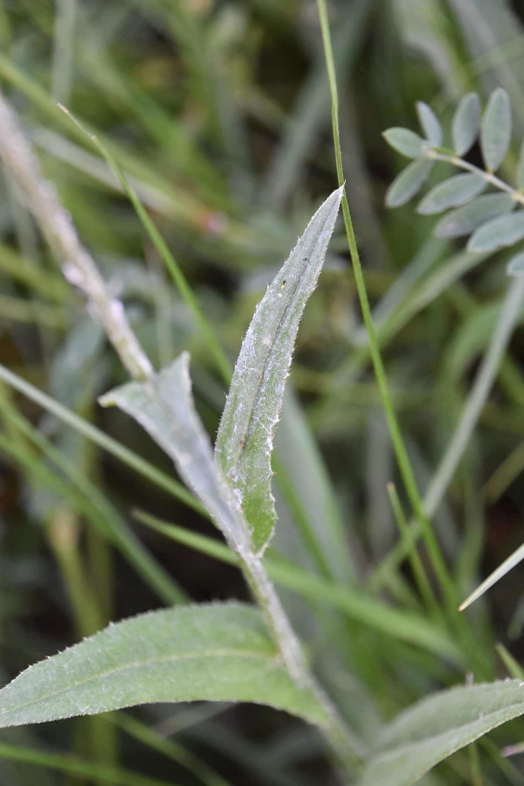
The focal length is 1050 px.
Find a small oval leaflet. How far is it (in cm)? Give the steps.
Pixel: (496, 129)
Opposite edges: (492, 171), (500, 87)
Apparent span = sqrt((500 - 492)^2 + (171 - 87)^2) = 84 px
True span: about 1.2 cm
Distance from the camera = focal length * true span / apparent span = 1050 * 1.2 / 84 = 15.0 cm
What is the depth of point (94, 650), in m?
0.118
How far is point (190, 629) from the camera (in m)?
0.131
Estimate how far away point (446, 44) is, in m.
0.196
